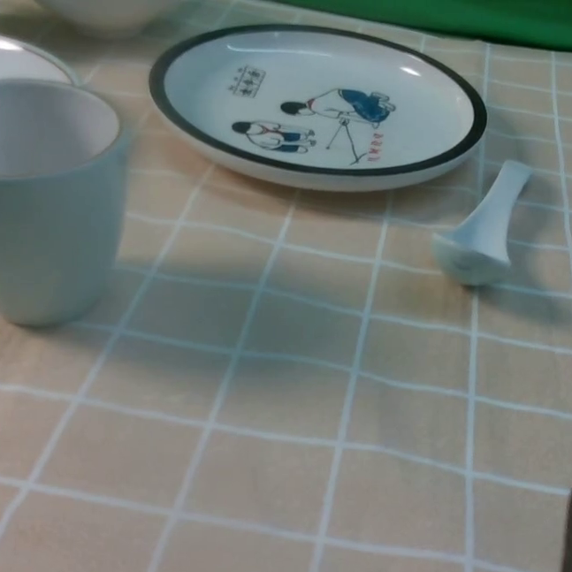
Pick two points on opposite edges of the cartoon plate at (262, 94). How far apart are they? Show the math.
Physical size ≈ 18.5 cm
Opposite edges: (149, 86), (484, 130)
Apparent size = √((484 - 149)² + (130 - 86)²) = 338 px
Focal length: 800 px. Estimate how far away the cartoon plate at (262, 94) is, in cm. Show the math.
Distance = focal length · physical size / apparent size = 800 · 18.5 / 338 = 43.8 cm
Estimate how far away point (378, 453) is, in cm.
29.3
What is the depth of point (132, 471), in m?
0.27
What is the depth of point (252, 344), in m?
0.33
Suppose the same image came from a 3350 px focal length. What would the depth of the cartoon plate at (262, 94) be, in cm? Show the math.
Distance = focal length · physical size / apparent size = 3350 · 18.5 / 338 = 183.4 cm
